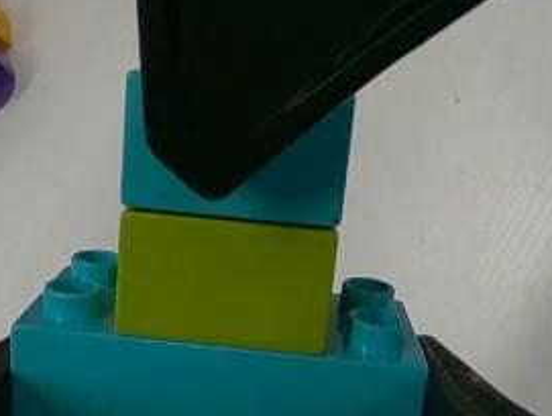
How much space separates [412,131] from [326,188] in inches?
10.75

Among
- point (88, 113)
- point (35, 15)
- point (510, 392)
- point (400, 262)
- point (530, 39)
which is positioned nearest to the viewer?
point (510, 392)

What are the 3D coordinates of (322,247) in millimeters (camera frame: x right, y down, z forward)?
(6, 6, 112)

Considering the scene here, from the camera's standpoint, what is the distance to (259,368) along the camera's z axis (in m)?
0.12

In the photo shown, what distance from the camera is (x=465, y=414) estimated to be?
0.10 metres

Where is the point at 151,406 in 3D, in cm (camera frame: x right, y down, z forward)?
(-1.9, 3.0, 11.8)

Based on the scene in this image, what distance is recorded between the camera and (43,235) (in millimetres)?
389

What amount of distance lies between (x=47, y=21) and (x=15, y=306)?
0.16m

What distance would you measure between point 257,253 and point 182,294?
0.041ft

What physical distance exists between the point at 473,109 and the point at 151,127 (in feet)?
0.97

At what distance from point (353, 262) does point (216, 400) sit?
24.3 cm

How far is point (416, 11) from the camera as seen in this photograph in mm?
82

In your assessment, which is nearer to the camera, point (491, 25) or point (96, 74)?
point (491, 25)

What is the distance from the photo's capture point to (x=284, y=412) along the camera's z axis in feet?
0.39

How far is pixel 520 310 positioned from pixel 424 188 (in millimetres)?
69

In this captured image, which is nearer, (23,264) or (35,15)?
(23,264)

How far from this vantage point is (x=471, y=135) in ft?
1.21

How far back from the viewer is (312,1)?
8.4 centimetres

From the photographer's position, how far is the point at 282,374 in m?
0.12

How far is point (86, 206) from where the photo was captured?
0.39 meters

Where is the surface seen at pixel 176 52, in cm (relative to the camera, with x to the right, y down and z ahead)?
(-1.1, -1.7, 9.0)

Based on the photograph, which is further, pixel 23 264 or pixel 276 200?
pixel 23 264

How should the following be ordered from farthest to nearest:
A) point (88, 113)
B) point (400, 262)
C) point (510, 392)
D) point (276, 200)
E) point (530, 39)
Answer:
point (88, 113), point (530, 39), point (400, 262), point (510, 392), point (276, 200)
